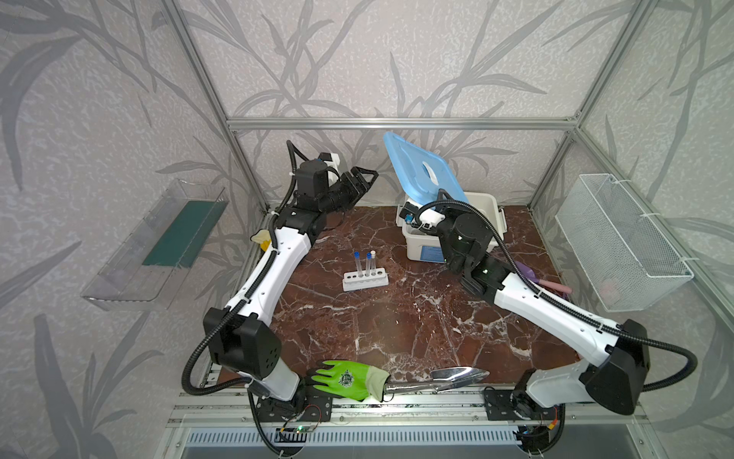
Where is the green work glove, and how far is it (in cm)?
(363, 382), 78.6 cm
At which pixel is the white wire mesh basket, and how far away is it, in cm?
(624, 268), 78.6 cm
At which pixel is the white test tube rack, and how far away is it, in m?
(353, 280), 0.966 m
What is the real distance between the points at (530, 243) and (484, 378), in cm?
56.9
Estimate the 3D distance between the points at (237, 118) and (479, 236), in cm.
91.3
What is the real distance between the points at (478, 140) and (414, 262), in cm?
52.0
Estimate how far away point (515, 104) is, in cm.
95.1
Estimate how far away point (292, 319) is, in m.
0.92
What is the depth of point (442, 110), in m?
0.96
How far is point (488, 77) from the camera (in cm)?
87.9
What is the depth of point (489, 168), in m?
1.16
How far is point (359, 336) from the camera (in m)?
0.88
